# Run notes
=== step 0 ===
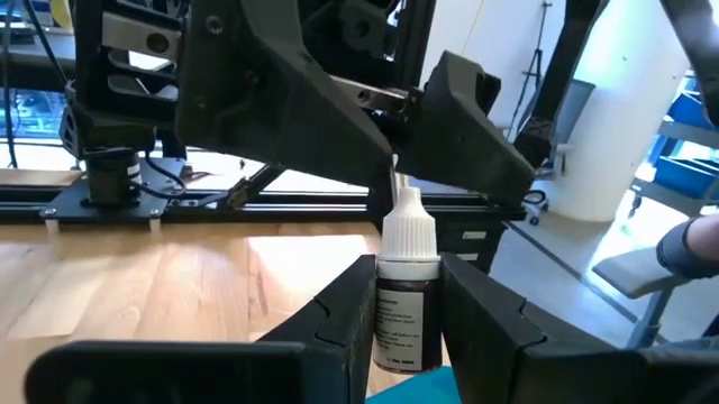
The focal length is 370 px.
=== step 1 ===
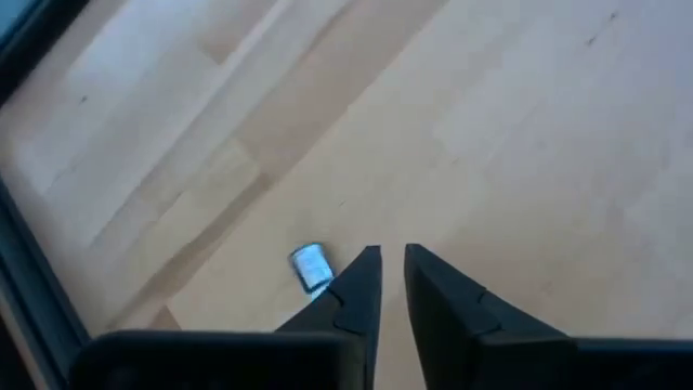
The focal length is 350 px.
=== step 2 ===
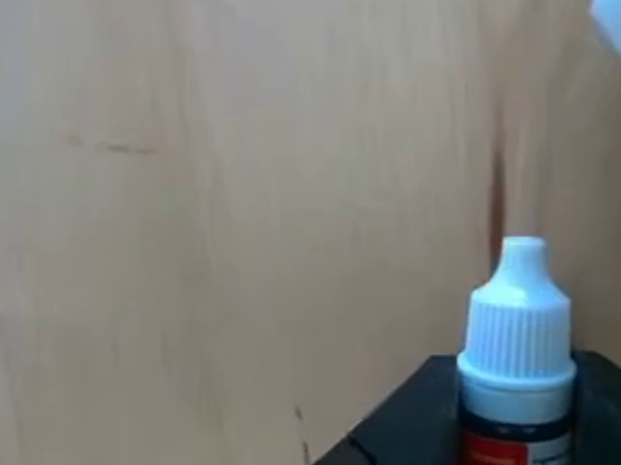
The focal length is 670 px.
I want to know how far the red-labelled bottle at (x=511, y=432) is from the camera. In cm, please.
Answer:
9 cm from the camera.
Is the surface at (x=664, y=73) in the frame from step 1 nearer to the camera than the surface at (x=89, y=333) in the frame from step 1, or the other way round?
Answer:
The surface at (x=664, y=73) in the frame from step 1, I think.
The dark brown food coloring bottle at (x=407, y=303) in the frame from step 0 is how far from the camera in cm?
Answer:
Close to 9 cm.
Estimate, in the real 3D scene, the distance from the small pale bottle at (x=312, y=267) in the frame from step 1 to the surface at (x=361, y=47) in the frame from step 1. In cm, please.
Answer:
About 13 cm, straight-line.
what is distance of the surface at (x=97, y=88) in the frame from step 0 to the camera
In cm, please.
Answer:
Estimated at 13 cm.
